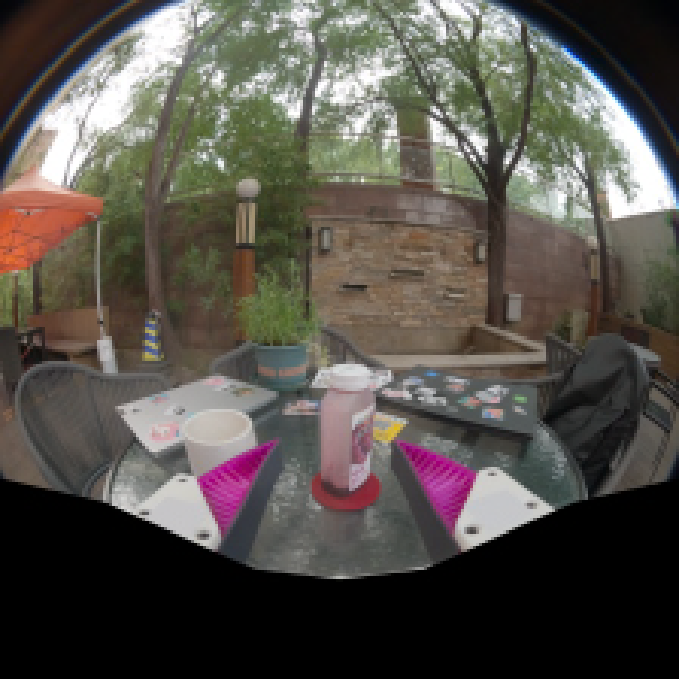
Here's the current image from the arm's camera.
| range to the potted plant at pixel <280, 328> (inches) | 23.4 |
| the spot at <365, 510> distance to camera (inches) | 10.5 |
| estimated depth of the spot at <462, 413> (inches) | 18.3 |
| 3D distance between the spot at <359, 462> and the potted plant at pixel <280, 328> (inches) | 15.2 |
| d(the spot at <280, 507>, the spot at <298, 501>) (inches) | 1.0 |
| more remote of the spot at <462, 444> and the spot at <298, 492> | spot at <462, 444> |
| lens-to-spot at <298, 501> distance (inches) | 10.9 |
